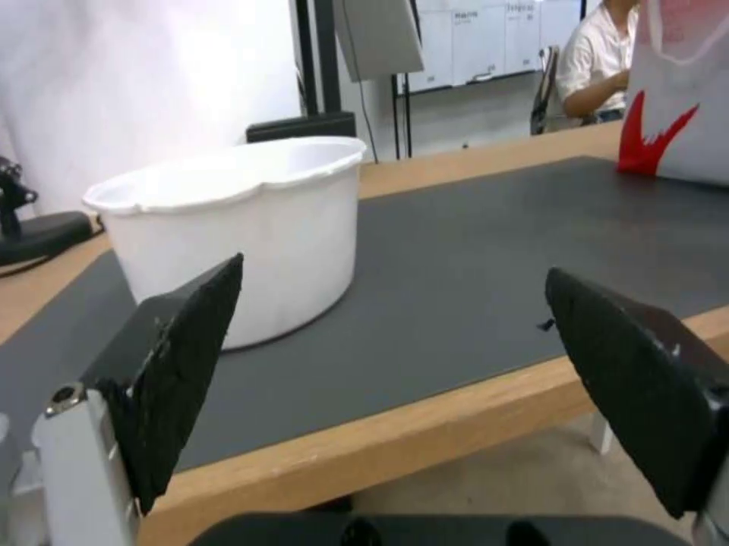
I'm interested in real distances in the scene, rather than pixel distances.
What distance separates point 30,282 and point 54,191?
34.2 centimetres

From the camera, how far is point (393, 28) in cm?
171.9

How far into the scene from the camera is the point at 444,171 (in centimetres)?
69.7

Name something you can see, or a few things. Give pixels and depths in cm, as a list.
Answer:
- bowl (242, 220): 24.7 cm

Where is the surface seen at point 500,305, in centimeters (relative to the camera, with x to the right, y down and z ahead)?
(11.1, 1.8, 30.0)

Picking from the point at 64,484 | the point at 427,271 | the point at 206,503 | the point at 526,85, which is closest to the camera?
the point at 64,484

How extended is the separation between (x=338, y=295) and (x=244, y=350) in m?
0.09

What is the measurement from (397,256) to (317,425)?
206mm

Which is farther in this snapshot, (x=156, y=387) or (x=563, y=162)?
(x=563, y=162)

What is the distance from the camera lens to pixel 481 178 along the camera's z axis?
2.043 feet

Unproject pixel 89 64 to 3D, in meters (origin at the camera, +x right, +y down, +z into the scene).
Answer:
(-0.510, -0.294, 0.675)

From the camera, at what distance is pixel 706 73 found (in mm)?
396

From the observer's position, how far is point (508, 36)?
9.311 ft

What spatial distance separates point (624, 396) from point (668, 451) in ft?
0.04

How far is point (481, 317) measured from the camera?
289 millimetres

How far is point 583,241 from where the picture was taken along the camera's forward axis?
1.240 feet

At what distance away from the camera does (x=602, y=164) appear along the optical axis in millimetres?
600

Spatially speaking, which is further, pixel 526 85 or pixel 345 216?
pixel 526 85
